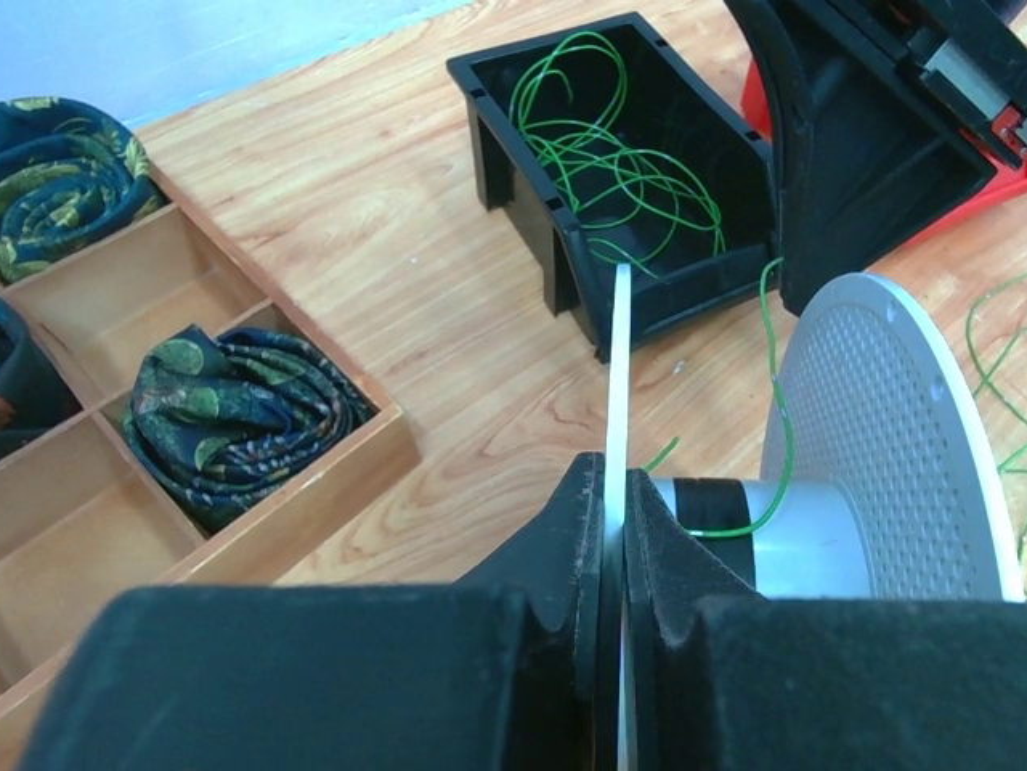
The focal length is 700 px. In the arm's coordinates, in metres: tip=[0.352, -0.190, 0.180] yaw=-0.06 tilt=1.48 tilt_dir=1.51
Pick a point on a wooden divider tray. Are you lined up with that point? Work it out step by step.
Wooden divider tray: pixel (60, 530)
Where the gripper would land if it went straight down: (603, 667)
Offset right in the image: about -0.238 m
Offset up in the image: about 0.046 m
Image right, in the arm's axes = (cos(yaw), sin(yaw)) = (cos(-0.06), sin(-0.06)) = (0.998, -0.060)
Image up, in the arm's axes = (-sin(yaw), cos(yaw)) = (0.060, 0.998)
Move = offset right * image right + offset up * image up = -0.238 * (0.998, -0.060) + 0.046 * (0.060, 0.998) = (-0.235, 0.060) m
New position = tip + move = (0.352, -0.190) + (-0.235, 0.060) = (0.117, -0.130) m
Length of the move = sqrt((-0.235)^2 + 0.060^2) = 0.243 m
Lined up (within 0.02 m)? 0.243 >= 0.02, so no
